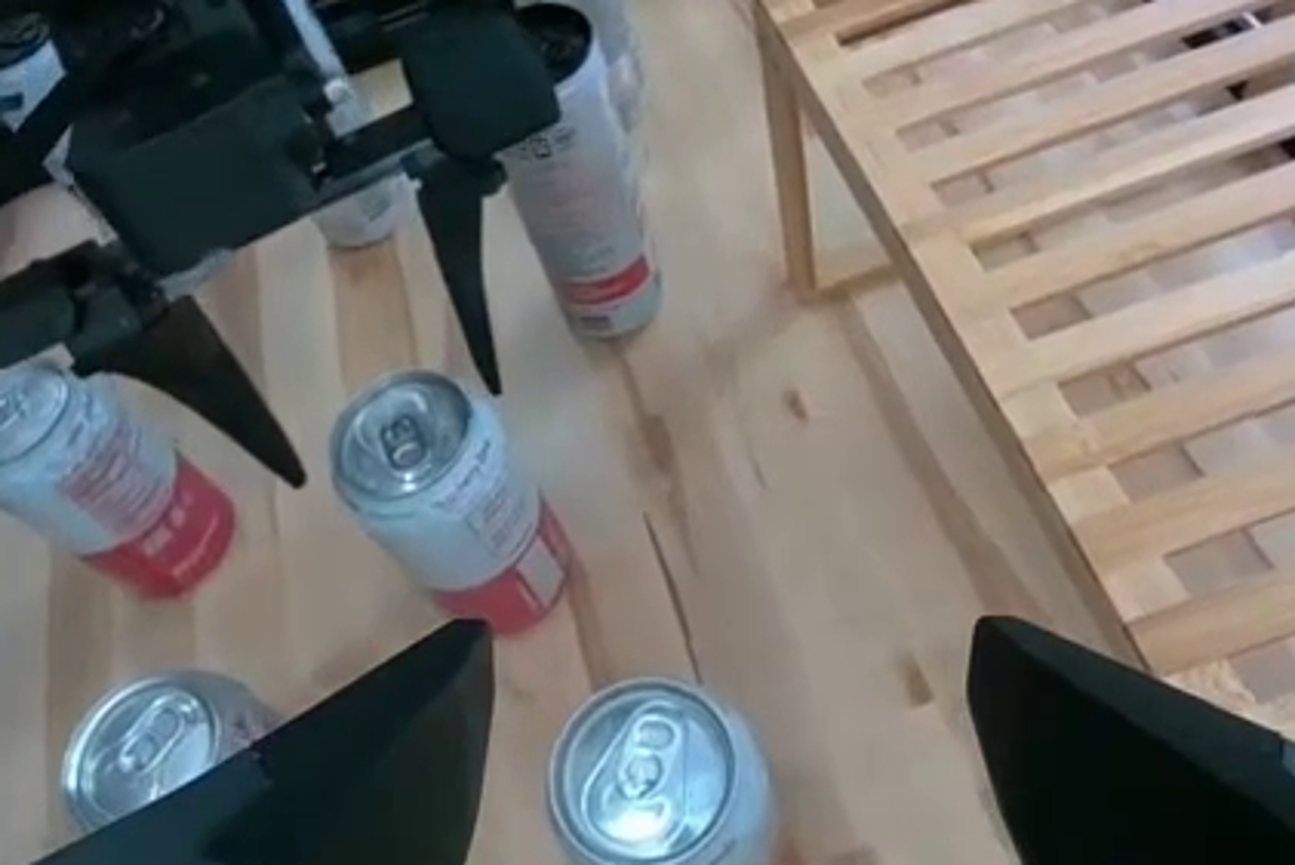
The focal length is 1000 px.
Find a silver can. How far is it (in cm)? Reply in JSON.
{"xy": [659, 792], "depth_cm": 27.8}
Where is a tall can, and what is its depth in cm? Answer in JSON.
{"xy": [573, 164], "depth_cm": 41.3}
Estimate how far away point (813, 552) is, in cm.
43.5
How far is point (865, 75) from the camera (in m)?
0.332
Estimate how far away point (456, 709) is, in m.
0.090
